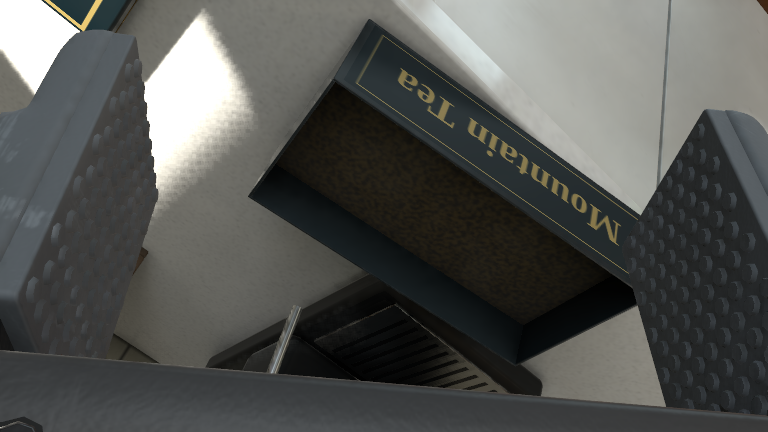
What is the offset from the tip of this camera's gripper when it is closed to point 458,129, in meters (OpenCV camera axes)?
(0.038, -0.039, 0.279)

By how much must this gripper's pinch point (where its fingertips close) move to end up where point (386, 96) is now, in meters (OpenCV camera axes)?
(-0.004, -0.055, 0.261)

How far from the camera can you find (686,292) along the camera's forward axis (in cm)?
12.0

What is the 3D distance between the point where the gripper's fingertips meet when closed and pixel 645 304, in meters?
0.05

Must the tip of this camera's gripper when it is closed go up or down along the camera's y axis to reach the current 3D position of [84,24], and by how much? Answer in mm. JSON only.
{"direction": "up", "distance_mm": 115}

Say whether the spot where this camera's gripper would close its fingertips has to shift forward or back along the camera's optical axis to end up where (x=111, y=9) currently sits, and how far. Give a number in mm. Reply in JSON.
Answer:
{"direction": "forward", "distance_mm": 319}

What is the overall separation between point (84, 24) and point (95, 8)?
0.02 meters

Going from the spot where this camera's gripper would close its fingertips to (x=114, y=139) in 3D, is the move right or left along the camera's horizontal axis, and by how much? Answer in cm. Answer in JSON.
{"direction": "left", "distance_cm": 4.6}

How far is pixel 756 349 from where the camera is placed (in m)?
0.10

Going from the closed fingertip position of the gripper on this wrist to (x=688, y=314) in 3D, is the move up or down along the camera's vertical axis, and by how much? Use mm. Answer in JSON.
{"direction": "down", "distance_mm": 28}

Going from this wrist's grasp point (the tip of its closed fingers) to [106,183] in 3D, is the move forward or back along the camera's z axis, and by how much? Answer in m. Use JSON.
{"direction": "back", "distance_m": 0.027}

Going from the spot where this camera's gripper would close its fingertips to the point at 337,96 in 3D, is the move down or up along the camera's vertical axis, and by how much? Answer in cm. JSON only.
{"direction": "up", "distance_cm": 6.2}

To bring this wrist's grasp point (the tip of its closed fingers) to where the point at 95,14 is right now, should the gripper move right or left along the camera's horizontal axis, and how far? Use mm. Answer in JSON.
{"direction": "left", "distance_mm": 192}

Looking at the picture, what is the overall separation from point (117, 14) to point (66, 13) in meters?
0.04

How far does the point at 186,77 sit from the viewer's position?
49.8 centimetres

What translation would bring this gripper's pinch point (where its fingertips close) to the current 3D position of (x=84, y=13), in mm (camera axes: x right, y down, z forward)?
(-200, -120, 328)

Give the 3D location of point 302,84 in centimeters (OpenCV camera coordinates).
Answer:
(-5.4, -8.7, 47.1)

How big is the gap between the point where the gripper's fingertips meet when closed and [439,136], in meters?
0.27

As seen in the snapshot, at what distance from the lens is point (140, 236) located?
0.13 metres
